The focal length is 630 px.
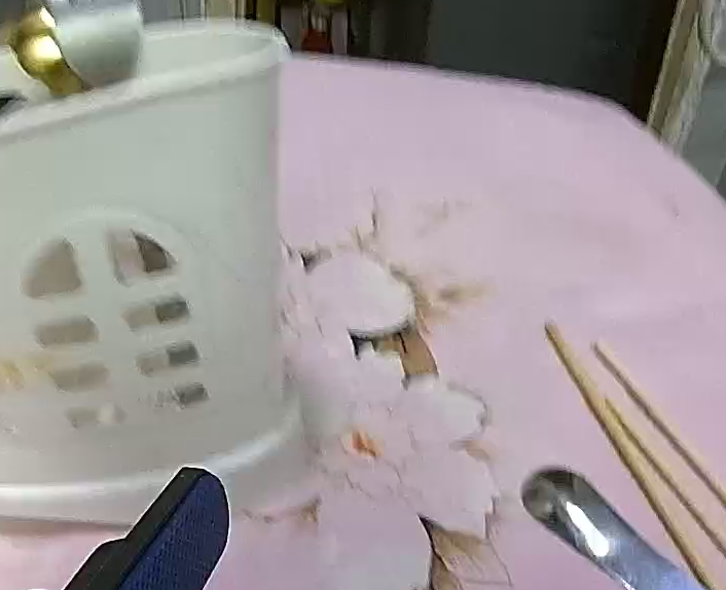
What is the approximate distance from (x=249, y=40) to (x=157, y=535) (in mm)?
113

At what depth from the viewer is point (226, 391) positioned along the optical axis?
16.3cm

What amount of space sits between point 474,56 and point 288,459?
3.780ft

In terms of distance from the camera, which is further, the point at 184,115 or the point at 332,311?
the point at 332,311

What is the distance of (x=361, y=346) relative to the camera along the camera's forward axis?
242 millimetres

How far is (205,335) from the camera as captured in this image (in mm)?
150

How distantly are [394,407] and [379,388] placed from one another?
0.033ft

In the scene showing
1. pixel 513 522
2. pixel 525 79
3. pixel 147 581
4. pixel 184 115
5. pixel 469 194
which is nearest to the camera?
pixel 147 581

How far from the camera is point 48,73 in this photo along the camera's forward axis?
0.148m

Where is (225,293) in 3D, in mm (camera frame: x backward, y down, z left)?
(-147, 0, 33)

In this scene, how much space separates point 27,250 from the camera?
0.391 feet

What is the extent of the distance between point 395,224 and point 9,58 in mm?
197

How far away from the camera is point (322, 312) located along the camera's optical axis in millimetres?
256

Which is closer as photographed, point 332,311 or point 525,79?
point 332,311

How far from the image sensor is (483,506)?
18.9cm

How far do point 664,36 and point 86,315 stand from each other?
3.386 feet

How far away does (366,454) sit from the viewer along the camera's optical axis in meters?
0.201

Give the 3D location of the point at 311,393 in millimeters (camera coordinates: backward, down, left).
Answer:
(-223, 35, 19)

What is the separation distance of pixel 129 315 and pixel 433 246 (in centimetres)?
18.4

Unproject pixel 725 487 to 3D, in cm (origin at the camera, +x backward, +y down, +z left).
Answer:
(-18.6, 6.9, -12.3)

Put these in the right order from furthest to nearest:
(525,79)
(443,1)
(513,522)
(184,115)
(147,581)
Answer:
1. (525,79)
2. (443,1)
3. (513,522)
4. (184,115)
5. (147,581)

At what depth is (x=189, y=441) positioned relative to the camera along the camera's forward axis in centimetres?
16.6
